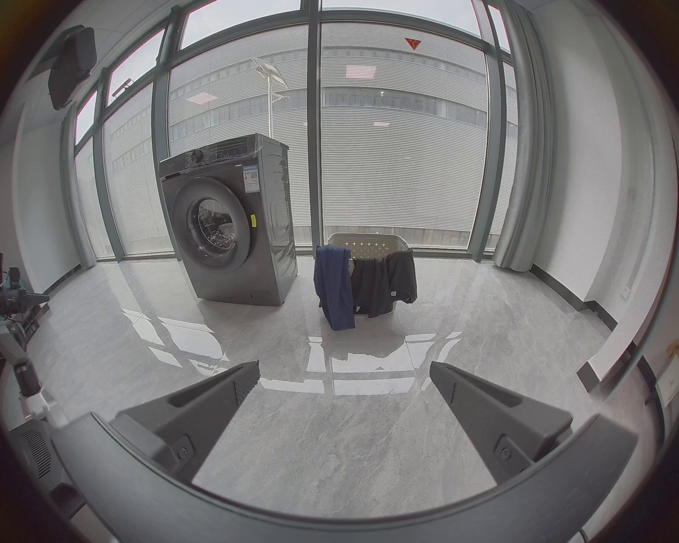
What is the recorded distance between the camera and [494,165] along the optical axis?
1.111 metres

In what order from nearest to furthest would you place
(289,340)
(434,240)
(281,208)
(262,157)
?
(262,157) < (289,340) < (281,208) < (434,240)

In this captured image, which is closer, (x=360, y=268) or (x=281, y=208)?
(x=360, y=268)

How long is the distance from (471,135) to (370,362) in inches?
72.73

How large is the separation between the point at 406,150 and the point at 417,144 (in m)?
0.104

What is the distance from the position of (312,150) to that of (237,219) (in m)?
0.781

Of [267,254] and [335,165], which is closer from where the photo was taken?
[267,254]

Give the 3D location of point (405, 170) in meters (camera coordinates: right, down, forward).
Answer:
(0.523, -0.804, 1.313)

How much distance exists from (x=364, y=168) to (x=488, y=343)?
4.610 ft

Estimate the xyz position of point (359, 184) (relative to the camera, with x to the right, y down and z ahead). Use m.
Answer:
(0.153, -0.694, 1.378)

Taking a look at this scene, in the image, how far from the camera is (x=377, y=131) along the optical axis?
1.176 metres

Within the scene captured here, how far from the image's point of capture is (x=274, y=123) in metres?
1.121

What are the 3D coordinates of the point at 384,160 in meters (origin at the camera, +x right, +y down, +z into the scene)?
(0.348, -0.864, 1.282)

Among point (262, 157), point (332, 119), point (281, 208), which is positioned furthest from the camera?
point (332, 119)

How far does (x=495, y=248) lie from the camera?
138.9 cm

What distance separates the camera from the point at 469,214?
1.452 metres

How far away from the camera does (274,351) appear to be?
720 millimetres

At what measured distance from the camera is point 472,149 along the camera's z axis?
1.176 meters

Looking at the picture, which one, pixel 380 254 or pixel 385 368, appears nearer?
pixel 385 368

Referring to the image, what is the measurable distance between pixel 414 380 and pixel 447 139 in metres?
1.685

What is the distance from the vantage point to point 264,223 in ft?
2.433

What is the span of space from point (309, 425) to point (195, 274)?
38.26 inches

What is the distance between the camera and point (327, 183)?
138.0cm
